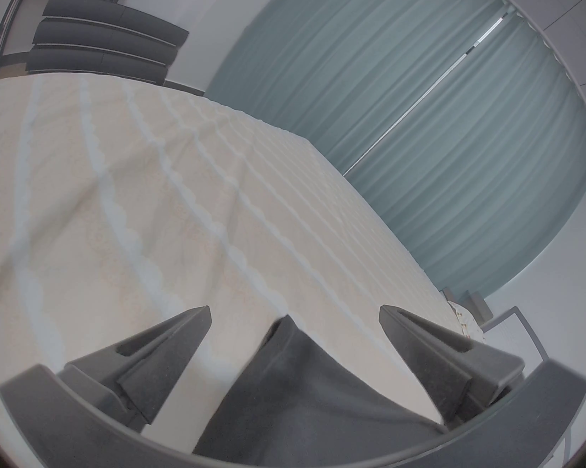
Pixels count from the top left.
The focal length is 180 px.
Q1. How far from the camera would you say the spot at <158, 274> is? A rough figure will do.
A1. That's 11 cm.

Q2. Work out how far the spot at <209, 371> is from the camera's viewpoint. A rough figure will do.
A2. 10 cm, roughly.

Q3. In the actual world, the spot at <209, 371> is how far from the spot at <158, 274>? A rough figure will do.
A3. About 7 cm.

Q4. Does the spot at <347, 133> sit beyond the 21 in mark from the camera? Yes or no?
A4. Yes.

